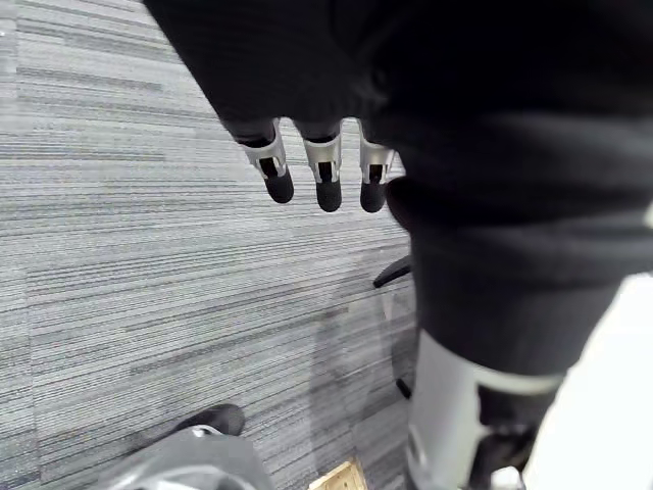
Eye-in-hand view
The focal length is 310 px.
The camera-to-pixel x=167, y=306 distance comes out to 54 cm.
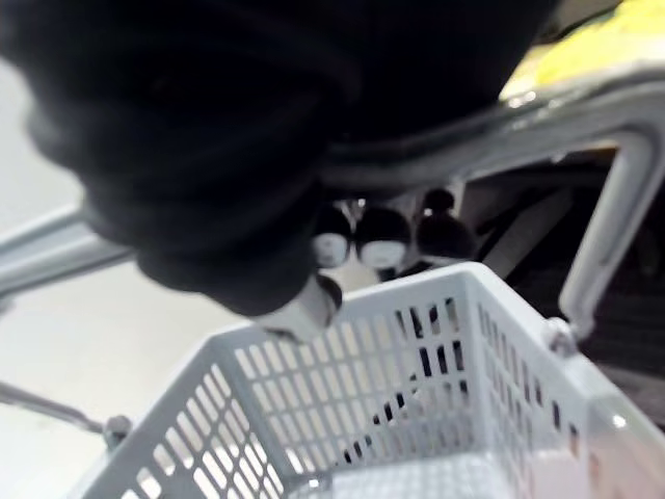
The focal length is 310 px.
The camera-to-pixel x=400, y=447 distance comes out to 33 cm.
